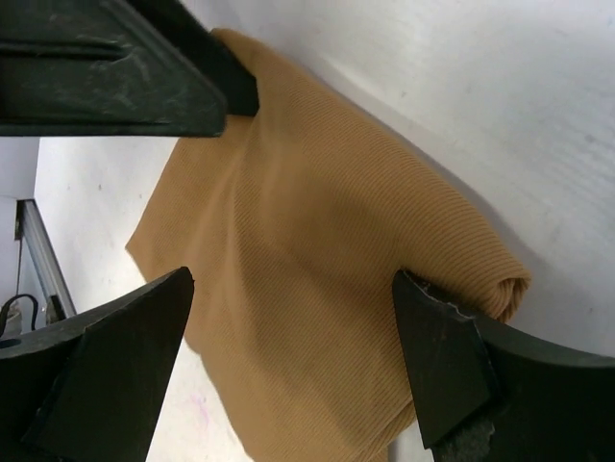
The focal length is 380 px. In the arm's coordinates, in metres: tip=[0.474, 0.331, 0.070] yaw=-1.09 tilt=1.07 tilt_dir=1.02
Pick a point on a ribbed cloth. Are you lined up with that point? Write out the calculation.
Ribbed cloth: pixel (293, 216)
Spot straight below the gripper: (328, 273)
Error right in the image ≈ -0.019 m
Error up in the image ≈ 0.026 m
Image right, in the arm's axes = (cos(yaw), sin(yaw)) = (cos(-1.09), sin(-1.09)) = (0.462, -0.887)
Image up, in the arm's axes = (-sin(yaw), cos(yaw)) = (0.887, 0.462)
Move = error right × image right + error up × image up = -0.019 × (0.462, -0.887) + 0.026 × (0.887, 0.462) = (0.014, 0.029) m
New position = tip + move = (0.474, 0.331) + (0.014, 0.029) = (0.488, 0.360) m
Distance to move = √(0.014² + 0.029²) = 0.032 m
Lined up (within 0.02 m)? 0.032 ≥ 0.02, so no
